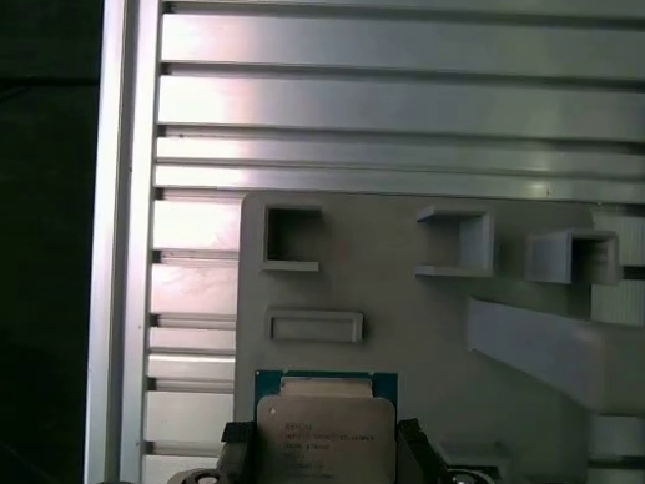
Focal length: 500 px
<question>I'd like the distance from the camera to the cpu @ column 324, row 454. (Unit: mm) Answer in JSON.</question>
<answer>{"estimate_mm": 150}</answer>
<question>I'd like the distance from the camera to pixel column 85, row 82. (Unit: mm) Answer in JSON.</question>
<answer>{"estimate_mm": 1149}</answer>
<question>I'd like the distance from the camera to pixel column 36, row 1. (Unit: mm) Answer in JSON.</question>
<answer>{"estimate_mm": 1164}</answer>
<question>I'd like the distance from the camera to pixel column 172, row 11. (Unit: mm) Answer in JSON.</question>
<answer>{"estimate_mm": 317}</answer>
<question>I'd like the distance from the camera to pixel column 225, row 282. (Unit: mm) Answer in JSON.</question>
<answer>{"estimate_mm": 309}</answer>
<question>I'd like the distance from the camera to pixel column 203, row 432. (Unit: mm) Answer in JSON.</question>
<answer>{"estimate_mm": 304}</answer>
